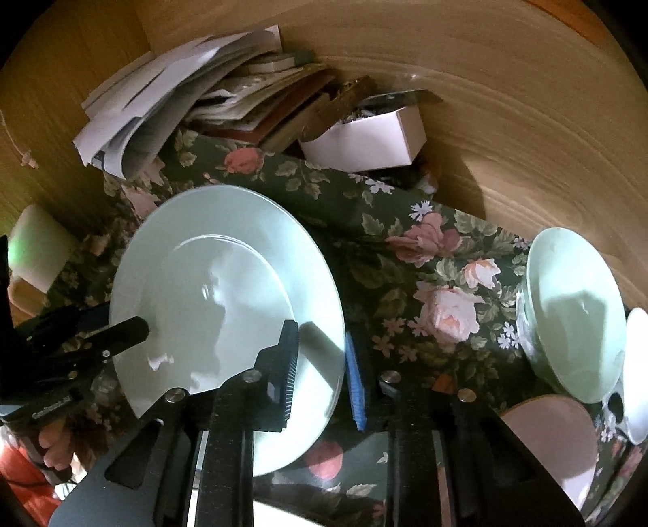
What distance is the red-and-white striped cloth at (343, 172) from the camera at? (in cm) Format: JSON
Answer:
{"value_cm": null}
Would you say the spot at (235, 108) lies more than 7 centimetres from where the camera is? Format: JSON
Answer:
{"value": true}
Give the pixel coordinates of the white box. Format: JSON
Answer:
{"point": [364, 142]}
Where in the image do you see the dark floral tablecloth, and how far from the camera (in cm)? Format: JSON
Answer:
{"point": [405, 259], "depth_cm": 18.4}
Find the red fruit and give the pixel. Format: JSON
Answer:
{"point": null}
